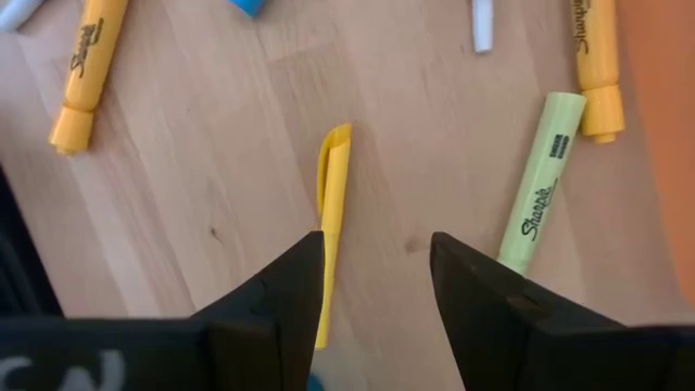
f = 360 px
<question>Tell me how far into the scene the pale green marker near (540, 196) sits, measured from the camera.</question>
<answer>about 18.7 centimeters</answer>
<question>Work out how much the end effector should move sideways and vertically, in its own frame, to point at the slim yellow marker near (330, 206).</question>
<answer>2.1 centimeters to the left, 2.2 centimeters down</answer>
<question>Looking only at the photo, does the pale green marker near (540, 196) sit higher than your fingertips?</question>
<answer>yes</answer>
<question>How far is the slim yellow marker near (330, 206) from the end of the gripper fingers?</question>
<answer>about 9.7 centimeters</answer>
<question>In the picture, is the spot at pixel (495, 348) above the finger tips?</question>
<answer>no</answer>
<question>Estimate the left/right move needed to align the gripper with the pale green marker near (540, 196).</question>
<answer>9.0 centimeters to the right</answer>
